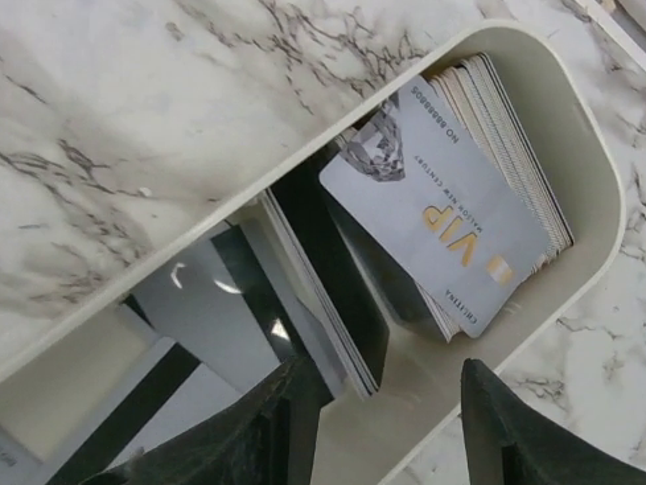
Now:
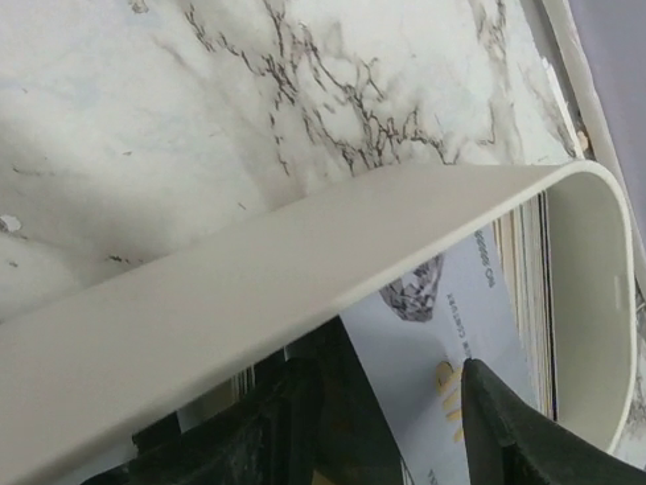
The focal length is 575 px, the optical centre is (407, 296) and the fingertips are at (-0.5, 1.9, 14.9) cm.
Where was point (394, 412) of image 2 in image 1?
[395, 246]
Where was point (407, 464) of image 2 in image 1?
[422, 286]
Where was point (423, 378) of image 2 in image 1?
[413, 220]
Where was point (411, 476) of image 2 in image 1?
[430, 295]
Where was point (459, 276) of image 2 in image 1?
[420, 140]
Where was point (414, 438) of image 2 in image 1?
[421, 264]
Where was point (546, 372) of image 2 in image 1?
[548, 206]
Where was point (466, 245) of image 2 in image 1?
[417, 115]
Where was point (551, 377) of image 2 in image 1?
[555, 209]
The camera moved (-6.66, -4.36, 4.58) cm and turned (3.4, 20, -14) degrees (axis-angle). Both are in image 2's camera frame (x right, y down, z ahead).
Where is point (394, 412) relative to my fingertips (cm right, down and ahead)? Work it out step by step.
In image 1: (395, 246)
Lens distortion: small
Without the rotation = (395, 246) rotated by (-3.4, -20, 14) degrees = (196, 251)
Parallax in x = 196 - 394 = -198 px
Pixels from centre = 196 - 407 = -211 px
Depth = (focal length * move right - pixels from centre * move ahead) / parallax = (575 * (-6.66) - (-211) * 4.58) / (-198) = (-3829.5 - (-966.38)) / (-198) = -2863.12 / (-198) = 14.5 cm
Right of the camera = (x - centre x) * depth / focal length = (394 - 407) * 14.5 / 575 = -0.3 cm
Down from the camera = (y - centre y) * depth / focal length = (412 - 296) * 14.5 / 575 = 2.9 cm
Offset = (right, down, depth) - fingertips = (-0.3, 2.9, 14.5) - (-0.5, 1.9, 14.9) = (0.2, 1.0, -0.4) cm
If I closed now, would that point be between the fingertips? yes
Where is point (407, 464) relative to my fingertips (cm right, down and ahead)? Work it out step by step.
In image 1: (422, 286)
Lens distortion: small
Without the rotation = (422, 286) rotated by (-3.4, -20, 14) degrees = (214, 299)
Parallax in x = 214 - 407 = -193 px
Pixels from centre = 214 - 407 = -193 px
Depth = (focal length * move right - pixels from centre * move ahead) / parallax = (575 * (-6.66) - (-193) * 4.58) / (-193) = (-3829.5 - (-883.94)) / (-193) = -2945.56 / (-193) = 15.3 cm
Right of the camera = (x - centre x) * depth / focal length = (407 - 407) * 15.3 / 575 = 0.0 cm
Down from the camera = (y - centre y) * depth / focal length = (464 - 296) * 15.3 / 575 = 4.5 cm
Offset = (right, down, depth) - fingertips = (0.0, 4.5, 15.3) - (-0.5, 1.9, 14.9) = (0.5, 2.6, 0.4) cm
If I closed now, would that point be between the fingertips? no
